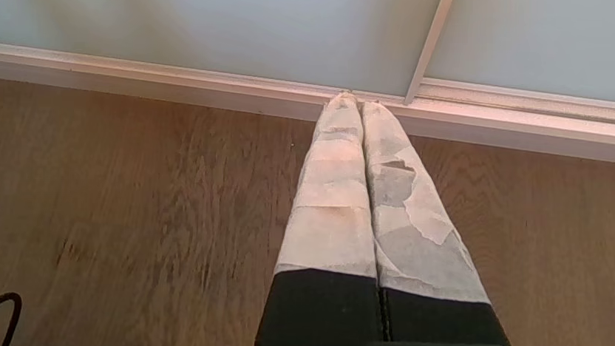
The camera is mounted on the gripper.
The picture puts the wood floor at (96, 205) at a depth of 75.1 cm.
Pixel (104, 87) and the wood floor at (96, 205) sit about 20.9 cm from each other.
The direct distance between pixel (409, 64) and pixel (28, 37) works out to 59.6 cm.
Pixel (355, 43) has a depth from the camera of 63.5 cm.
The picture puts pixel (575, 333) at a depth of 69.2 cm.
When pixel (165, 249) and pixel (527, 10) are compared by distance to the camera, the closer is pixel (527, 10).
